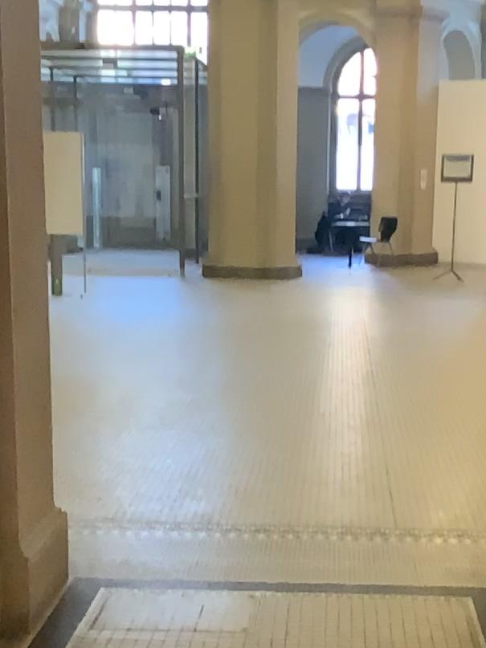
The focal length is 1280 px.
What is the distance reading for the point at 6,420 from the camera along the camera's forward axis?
395cm

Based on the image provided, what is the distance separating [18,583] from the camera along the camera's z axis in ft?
13.3

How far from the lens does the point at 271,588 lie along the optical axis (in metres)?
4.52

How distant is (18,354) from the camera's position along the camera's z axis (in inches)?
165
